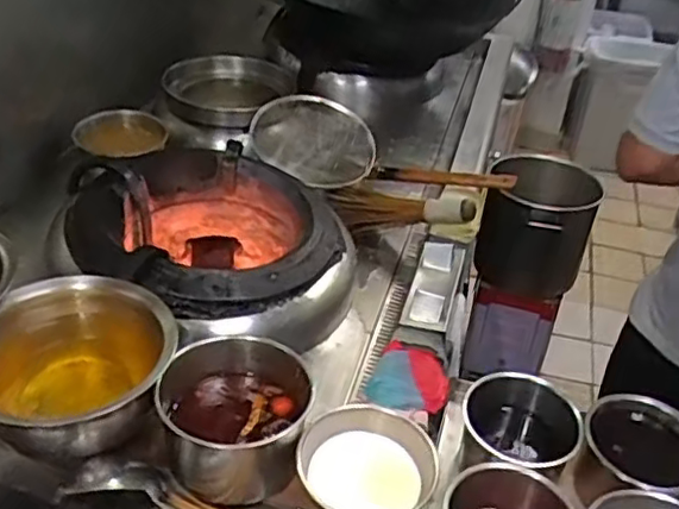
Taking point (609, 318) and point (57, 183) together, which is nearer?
point (57, 183)

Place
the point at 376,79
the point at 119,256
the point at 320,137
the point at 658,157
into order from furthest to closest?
the point at 376,79 → the point at 320,137 → the point at 119,256 → the point at 658,157

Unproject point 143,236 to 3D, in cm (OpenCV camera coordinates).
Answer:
(-35.7, -3.4, 129.6)

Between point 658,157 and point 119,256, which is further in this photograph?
point 119,256

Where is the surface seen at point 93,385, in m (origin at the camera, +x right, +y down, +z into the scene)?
(-0.339, 0.181, 0.980)

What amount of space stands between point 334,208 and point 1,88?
714 millimetres

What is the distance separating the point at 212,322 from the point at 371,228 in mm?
435

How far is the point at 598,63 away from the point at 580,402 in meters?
1.266

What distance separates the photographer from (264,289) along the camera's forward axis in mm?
1136

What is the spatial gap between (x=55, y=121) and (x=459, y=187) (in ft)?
2.985

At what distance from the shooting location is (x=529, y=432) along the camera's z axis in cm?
101.2

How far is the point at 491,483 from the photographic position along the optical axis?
0.875m

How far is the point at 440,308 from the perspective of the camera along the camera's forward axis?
45.09 inches

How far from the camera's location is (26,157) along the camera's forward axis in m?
1.467

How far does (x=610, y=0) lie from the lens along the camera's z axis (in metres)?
2.623

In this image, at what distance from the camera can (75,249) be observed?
1.141 m

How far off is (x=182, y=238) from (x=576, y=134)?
1.858m

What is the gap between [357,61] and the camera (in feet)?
6.406

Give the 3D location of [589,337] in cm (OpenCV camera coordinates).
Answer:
(78.8, 26.1, 224.5)

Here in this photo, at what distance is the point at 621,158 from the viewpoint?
1034 millimetres

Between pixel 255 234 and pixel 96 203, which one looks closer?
pixel 96 203

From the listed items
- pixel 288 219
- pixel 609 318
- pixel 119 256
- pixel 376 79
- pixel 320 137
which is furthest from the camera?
pixel 609 318

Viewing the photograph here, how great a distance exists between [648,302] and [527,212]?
66.6 cm
